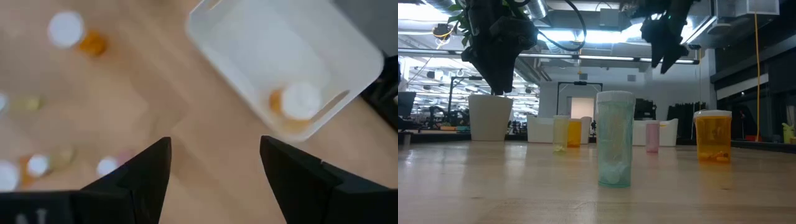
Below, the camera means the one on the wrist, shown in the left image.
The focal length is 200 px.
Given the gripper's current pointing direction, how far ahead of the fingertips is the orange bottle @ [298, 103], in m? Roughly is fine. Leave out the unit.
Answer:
0.12
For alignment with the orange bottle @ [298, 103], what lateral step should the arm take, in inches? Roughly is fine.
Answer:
right: 4
